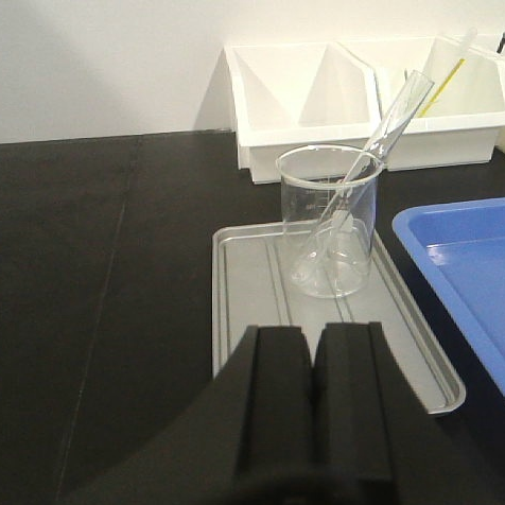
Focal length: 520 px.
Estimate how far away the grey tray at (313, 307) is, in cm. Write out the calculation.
Real size: about 16.4 cm
Edges: (212, 289), (429, 328)
Size in pixels = sqrt((429 - 212)^2 + (328 - 289)^2) = 220 px
Depth = focal length * real size / size in pixels = 520 * 16.4 / 220 = 38.8 cm
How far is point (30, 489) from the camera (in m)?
0.265
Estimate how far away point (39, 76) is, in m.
0.679
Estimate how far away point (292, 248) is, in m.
0.393
